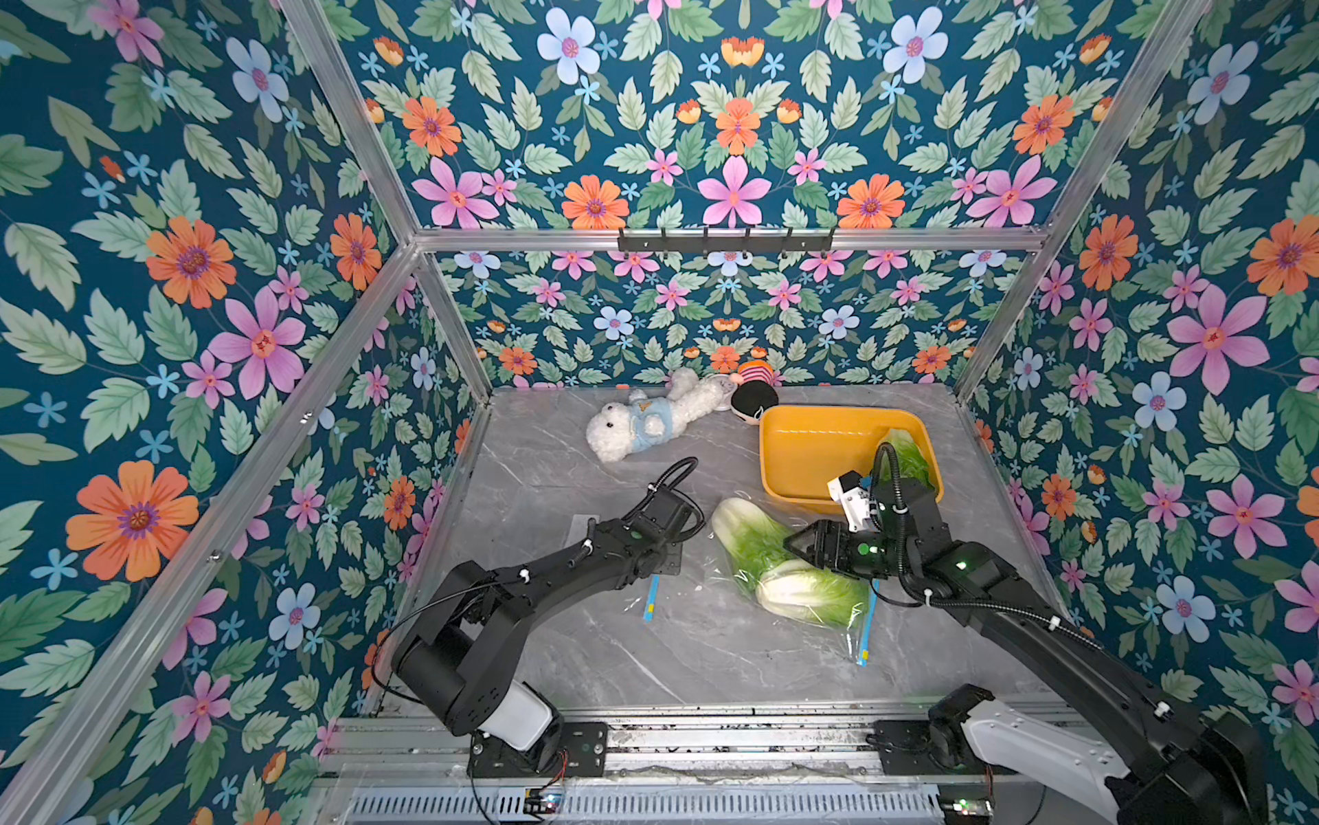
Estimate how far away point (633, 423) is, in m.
1.04
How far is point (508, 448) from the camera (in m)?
1.12
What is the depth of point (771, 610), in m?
0.84
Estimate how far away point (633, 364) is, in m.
1.21
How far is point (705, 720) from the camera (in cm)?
78.2
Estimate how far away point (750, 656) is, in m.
0.84
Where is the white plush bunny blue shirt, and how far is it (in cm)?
(614, 431), 104.0 cm
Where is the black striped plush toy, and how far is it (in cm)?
(754, 390), 113.4 cm
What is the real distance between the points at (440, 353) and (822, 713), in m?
1.02
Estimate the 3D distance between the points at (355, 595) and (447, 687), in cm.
52.5
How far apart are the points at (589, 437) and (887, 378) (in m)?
0.74
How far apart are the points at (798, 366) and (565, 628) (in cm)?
77.4
